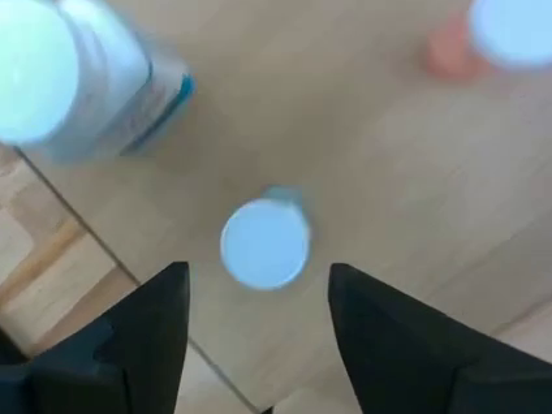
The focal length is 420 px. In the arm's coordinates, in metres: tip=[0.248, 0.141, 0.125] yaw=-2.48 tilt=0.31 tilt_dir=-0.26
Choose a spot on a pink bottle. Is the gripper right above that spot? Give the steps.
Pink bottle: at (513, 27)
Spot straight below the gripper: (268, 261)
Gap right in the image ≈ 0.063 m
Gap up in the image ≈ 0.065 m
Image right, in the arm's axes = (cos(yaw), sin(yaw)) = (cos(-2.48), sin(-2.48)) = (-0.789, -0.614)
Image up, in the arm's axes = (-sin(yaw), cos(yaw)) = (0.614, -0.789)
Move = gap right × image right + gap up × image up = 0.063 × (-0.789, -0.614) + 0.065 × (0.614, -0.789) = (-0.010, -0.090) m
New position = tip + move = (0.248, 0.141) + (-0.010, -0.090) = (0.238, 0.051) m
Length of the move = √((-0.010)² + (-0.090)²) = 0.091 m
Lined up (within 0.02 m)? 0.091 ≥ 0.02, so no
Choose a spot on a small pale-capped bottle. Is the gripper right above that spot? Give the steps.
Small pale-capped bottle: at (266, 241)
Spot straight below the gripper: (268, 261)
Gap right in the image ≈ -0.001 m
Gap up in the image ≈ 0.007 m
Image right, in the arm's axes = (cos(yaw), sin(yaw)) = (cos(-2.48), sin(-2.48)) = (-0.789, -0.614)
Image up, in the arm's axes = (-sin(yaw), cos(yaw)) = (0.614, -0.789)
Move = gap right × image right + gap up × image up = -0.001 × (-0.789, -0.614) + 0.007 × (0.614, -0.789) = (0.005, -0.005) m
New position = tip + move = (0.248, 0.141) + (0.005, -0.005) = (0.253, 0.136) m
Length of the move = √(0.005² + (-0.005)²) = 0.007 m
Lined up (within 0.02 m)? 0.007 < 0.02, so yes
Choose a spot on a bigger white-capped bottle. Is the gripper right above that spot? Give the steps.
Bigger white-capped bottle: at (56, 74)
Spot straight below the gripper: (268, 261)
Gap right in the image ≈ -0.053 m
Gap up in the image ≈ 0.054 m
Image right, in the arm's axes = (cos(yaw), sin(yaw)) = (cos(-2.48), sin(-2.48)) = (-0.789, -0.614)
Image up, in the arm's axes = (-sin(yaw), cos(yaw)) = (0.614, -0.789)
Move = gap right × image right + gap up × image up = -0.053 × (-0.789, -0.614) + 0.054 × (0.614, -0.789) = (0.075, -0.010) m
New position = tip + move = (0.248, 0.141) + (0.075, -0.010) = (0.323, 0.131) m
Length of the move = √(0.075² + (-0.010)²) = 0.076 m
Lined up (within 0.02 m)? 0.076 ≥ 0.02, so no
